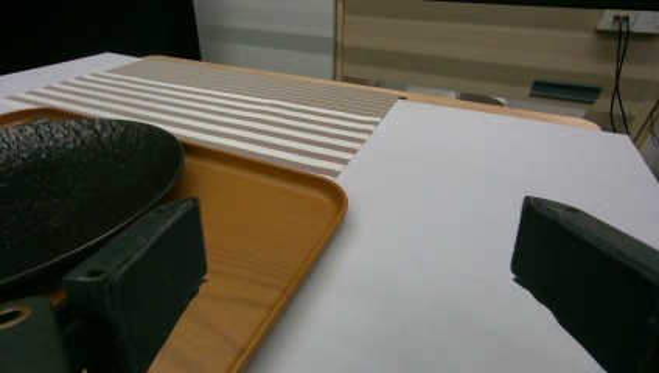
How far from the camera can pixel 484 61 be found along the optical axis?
4.230 ft

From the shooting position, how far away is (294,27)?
149.6cm

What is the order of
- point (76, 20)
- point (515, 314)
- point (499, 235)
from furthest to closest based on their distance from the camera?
point (76, 20) > point (499, 235) > point (515, 314)

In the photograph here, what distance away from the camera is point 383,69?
57.80 inches

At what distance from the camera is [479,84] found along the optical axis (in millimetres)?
1338

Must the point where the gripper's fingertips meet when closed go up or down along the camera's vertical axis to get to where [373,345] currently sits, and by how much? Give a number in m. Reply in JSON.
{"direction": "down", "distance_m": 0.068}

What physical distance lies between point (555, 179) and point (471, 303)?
6.69 inches

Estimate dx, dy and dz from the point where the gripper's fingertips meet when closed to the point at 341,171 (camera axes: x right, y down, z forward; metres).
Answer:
(0.002, -0.019, 0.174)

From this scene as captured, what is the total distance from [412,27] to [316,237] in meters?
1.342

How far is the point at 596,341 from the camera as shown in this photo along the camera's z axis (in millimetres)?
72

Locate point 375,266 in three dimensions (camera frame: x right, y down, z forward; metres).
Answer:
(0.027, 0.047, 0.199)

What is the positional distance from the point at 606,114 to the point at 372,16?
0.942 metres

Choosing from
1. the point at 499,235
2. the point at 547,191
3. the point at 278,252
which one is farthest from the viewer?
the point at 547,191

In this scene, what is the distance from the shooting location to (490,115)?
15.49 inches

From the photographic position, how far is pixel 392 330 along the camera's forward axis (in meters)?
0.164

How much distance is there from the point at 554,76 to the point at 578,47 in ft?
0.370

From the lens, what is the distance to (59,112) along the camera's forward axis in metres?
0.355

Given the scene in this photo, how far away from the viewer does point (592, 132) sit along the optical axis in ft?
1.177

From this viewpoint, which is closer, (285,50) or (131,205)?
(131,205)

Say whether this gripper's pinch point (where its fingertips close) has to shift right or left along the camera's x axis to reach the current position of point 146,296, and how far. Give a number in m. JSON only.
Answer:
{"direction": "left", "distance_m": 0.045}

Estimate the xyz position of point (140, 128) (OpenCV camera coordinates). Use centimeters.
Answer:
(-16.4, -5.0, 29.4)

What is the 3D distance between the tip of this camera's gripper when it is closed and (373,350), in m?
0.083

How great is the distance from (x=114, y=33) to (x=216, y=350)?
141.8 centimetres

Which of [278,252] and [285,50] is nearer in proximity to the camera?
[278,252]

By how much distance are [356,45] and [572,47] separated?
790 millimetres

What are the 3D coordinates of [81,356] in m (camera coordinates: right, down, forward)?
(-0.043, 0.030, 0.058)

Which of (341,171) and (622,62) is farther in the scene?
(622,62)
